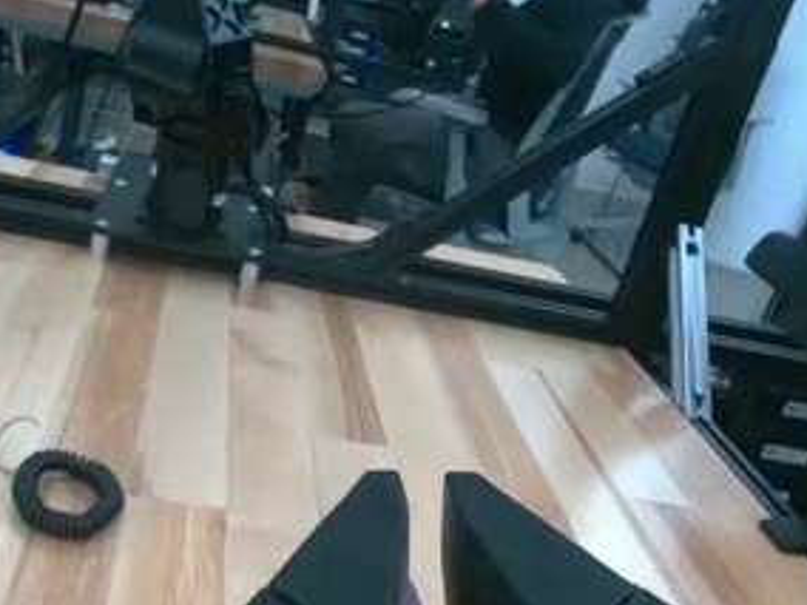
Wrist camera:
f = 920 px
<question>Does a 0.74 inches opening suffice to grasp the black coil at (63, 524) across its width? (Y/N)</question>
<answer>N.</answer>
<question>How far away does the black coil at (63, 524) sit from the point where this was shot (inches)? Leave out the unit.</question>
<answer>14.3</answer>
